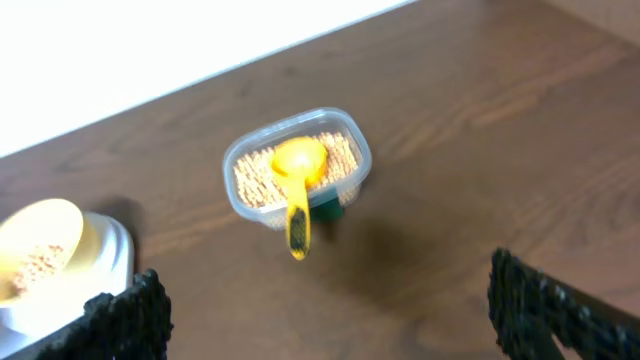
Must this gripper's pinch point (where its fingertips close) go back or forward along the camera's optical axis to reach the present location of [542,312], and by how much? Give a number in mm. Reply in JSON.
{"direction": "back", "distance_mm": 25}

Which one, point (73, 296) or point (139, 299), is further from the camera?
point (73, 296)

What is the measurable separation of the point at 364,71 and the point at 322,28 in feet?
0.52

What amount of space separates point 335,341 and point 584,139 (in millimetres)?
376

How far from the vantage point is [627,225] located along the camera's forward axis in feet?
1.05

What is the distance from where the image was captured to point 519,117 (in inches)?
16.86

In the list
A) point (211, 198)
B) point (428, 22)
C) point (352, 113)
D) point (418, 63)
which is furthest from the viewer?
point (428, 22)

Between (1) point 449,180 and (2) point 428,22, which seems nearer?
(1) point 449,180

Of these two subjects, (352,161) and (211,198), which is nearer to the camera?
(352,161)

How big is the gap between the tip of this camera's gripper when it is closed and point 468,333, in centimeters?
26.1

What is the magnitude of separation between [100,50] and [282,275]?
488mm

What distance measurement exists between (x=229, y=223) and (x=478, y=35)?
1.686ft

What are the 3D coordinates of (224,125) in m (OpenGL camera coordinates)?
(-0.150, 0.086, -0.528)

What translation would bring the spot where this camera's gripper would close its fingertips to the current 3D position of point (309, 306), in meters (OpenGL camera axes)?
(-0.007, -0.096, -0.236)

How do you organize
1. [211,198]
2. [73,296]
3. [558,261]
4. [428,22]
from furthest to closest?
[428,22] → [211,198] → [73,296] → [558,261]

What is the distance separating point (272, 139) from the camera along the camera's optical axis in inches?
15.47

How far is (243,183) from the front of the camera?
1.199ft

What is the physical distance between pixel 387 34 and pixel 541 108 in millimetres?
298

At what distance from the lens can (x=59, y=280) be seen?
1.063 ft

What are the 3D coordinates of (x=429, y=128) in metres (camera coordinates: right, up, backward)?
(0.155, 0.069, -0.446)

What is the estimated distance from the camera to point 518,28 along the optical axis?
0.55 metres

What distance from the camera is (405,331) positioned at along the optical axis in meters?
0.30

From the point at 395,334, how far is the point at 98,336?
0.28m

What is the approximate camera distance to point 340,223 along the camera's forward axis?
382 mm

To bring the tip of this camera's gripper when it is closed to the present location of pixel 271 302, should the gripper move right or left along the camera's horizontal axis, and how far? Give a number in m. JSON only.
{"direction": "left", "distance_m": 0.048}

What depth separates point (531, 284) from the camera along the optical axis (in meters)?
0.07

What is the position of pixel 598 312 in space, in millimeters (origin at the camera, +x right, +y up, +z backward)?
(53, -25, -60)
